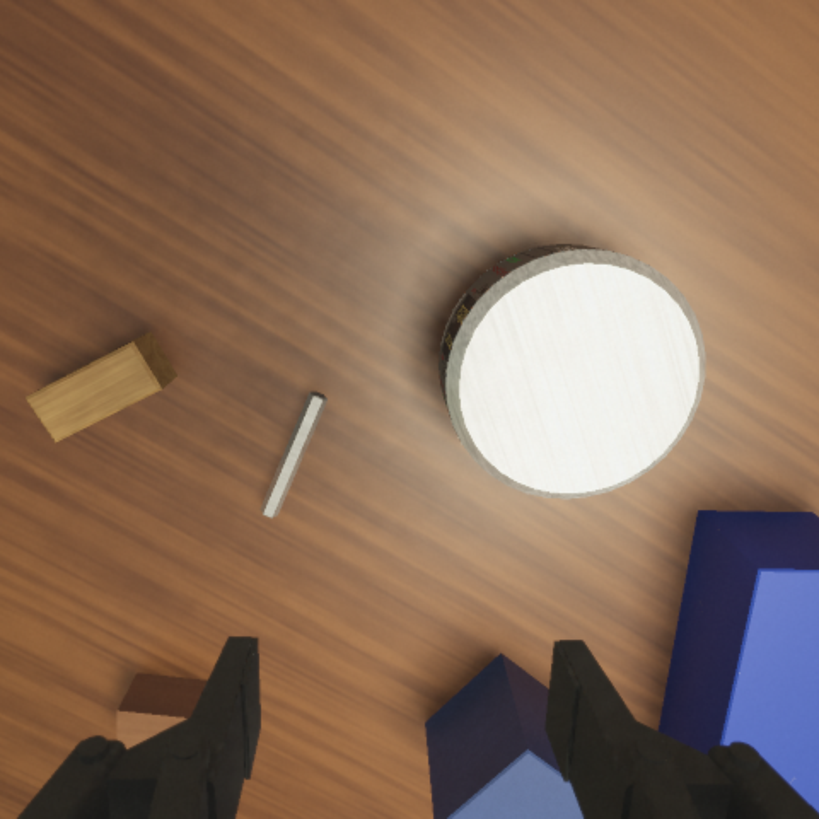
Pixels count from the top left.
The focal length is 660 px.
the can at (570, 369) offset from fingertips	5.8 cm to the right, 5.2 cm up and 8.5 cm forward
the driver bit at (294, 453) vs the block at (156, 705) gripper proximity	The driver bit
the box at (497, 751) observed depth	24.7 cm
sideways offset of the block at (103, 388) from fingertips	10.0 cm to the left
